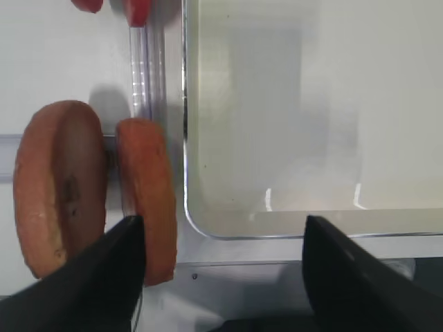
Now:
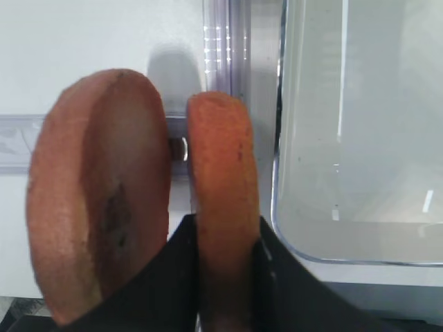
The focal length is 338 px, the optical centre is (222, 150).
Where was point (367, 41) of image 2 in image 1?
[242, 85]
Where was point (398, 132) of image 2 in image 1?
[268, 146]
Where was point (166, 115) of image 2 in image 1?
[103, 134]
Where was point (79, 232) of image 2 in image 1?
[49, 197]
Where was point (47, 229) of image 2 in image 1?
[28, 195]
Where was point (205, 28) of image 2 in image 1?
[133, 72]
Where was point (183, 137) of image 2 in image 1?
[115, 151]
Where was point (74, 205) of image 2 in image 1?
[46, 180]
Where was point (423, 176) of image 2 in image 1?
[287, 176]
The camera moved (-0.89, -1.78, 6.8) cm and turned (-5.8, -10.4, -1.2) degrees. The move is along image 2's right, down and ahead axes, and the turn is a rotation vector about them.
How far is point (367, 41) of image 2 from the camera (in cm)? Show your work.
Same point in image 1: (242, 85)
Lens distortion: small
Corrected for the turn = (242, 85) rotated by (5.8, 10.4, 1.2) degrees = (308, 47)
Parallax in x = 308 − 367 = -59 px
Pixels from centre = 308 − 222 = 86 px
Depth = (focal length × move right − pixels from centre × move ahead) / parallax = (338 × (-0.89) − 86 × 6.8) / (-59) = (-300.82 − 584.8) / (-59) = -885.62 / (-59) = 15.0 cm
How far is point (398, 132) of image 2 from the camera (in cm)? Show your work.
Same point in image 1: (268, 146)
Lens distortion: small
Corrected for the turn = (268, 146) rotated by (5.8, 10.4, 1.2) degrees = (334, 112)
Parallax in x = 334 − 398 = -64 px
Pixels from centre = 334 − 222 = 112 px
Depth = (focal length × move right − pixels from centre × move ahead) / parallax = (338 × (-0.89) − 112 × 6.8) / (-64) = (-300.82 − 761.6) / (-64) = -1062.42 / (-64) = 16.6 cm
